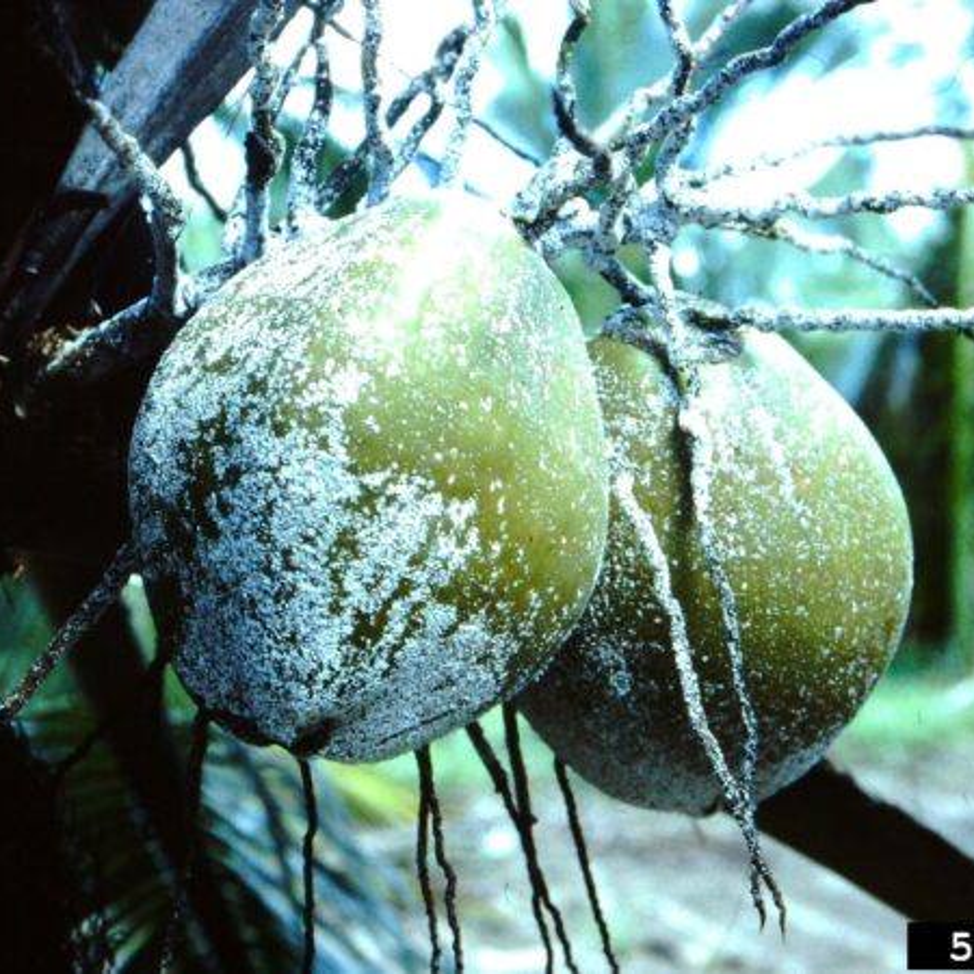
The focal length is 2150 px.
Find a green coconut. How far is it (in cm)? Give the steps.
Pixel: (373, 481)
Endpoints: (291, 745), (464, 195)
Size in pixels = sqrt((464 - 291)**2 + (745 - 195)**2) = 577 px
Physical size ~ 22.1 cm
Distance from the camera = focal length * physical size / size in pixels = 2150 * 22.1 / 577 = 82.3 cm
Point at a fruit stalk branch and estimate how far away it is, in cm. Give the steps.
Pixel: (695, 700)
Endpoints: (622, 475), (782, 929)
Size in pixels = sqrt((782 - 622)**2 + (929 - 475)**2) = 481 px
Physical size ~ 19.2 cm
Distance from the camera = focal length * physical size / size in pixels = 2150 * 19.2 / 481 = 85.8 cm
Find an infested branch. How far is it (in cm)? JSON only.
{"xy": [851, 146], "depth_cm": 98.6}
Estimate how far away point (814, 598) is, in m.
0.942
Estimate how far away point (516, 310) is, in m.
0.862
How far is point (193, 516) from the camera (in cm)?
82.5
